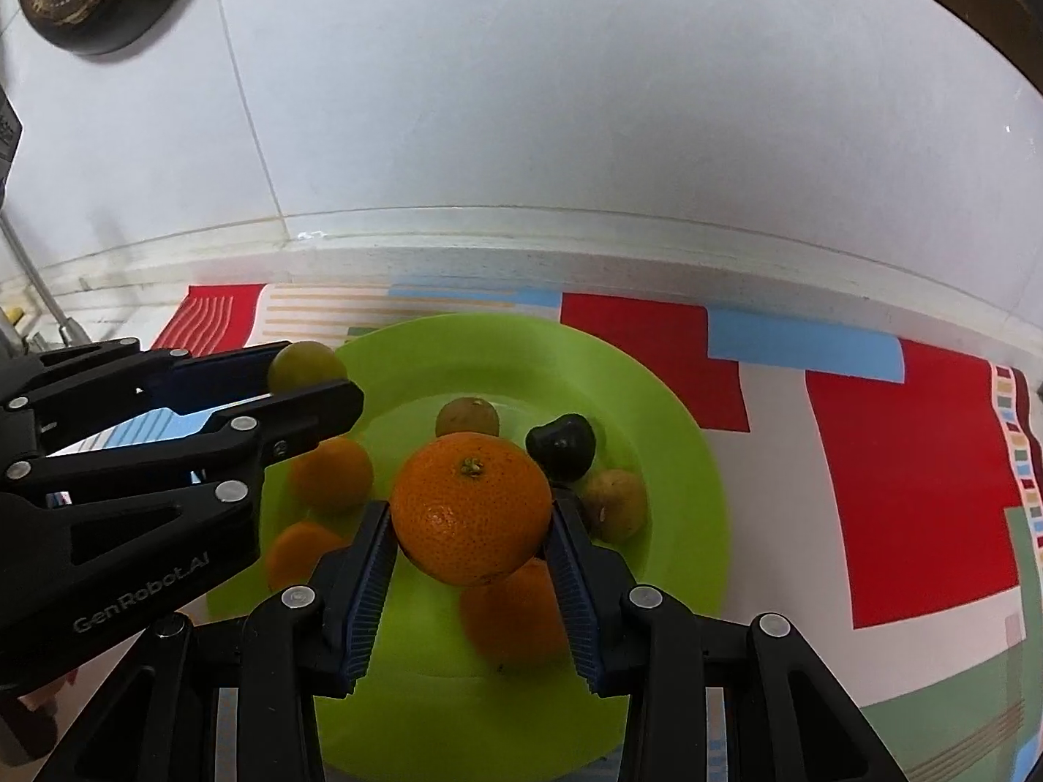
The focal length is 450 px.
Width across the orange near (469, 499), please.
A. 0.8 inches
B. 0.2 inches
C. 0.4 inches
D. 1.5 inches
D
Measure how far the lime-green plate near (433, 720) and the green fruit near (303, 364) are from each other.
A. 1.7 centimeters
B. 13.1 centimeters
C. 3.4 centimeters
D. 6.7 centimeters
B
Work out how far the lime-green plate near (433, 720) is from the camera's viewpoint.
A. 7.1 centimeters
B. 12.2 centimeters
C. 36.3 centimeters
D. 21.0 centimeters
B
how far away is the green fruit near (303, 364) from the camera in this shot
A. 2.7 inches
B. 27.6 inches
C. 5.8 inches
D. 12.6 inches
C
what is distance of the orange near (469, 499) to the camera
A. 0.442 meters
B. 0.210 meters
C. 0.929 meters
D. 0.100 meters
D
